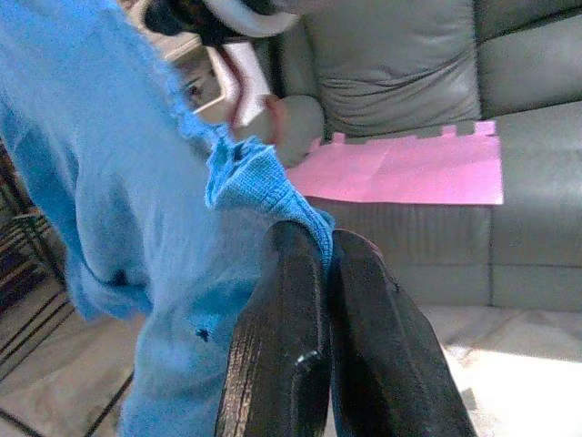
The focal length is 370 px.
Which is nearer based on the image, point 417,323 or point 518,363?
point 417,323

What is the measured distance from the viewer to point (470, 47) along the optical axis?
1.00 metres

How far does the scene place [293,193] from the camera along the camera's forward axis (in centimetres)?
9.3

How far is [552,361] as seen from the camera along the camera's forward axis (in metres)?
0.83

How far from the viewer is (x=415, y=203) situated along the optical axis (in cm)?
76.5

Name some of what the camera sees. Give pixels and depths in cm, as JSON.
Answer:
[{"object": "pink mat", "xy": [409, 172], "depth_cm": 86.7}, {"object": "grey sofa", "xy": [427, 83], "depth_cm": 108.4}]

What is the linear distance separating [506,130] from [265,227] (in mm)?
1028

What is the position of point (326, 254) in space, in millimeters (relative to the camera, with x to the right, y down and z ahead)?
(7, 8, 82)

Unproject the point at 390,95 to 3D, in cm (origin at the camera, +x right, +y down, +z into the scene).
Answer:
(29.6, -37.4, 112.3)

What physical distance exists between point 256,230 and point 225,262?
24 mm

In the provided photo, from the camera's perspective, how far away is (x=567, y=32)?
90.5 cm

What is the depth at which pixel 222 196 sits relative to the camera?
101 millimetres

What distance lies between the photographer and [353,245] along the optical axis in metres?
0.08

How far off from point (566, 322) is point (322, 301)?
3.547 ft

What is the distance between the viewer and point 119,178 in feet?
0.64

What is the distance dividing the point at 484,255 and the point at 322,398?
860 millimetres

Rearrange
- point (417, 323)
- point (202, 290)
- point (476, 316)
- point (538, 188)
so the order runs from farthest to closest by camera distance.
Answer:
point (476, 316), point (538, 188), point (202, 290), point (417, 323)

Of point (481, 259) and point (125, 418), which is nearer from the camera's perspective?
point (125, 418)
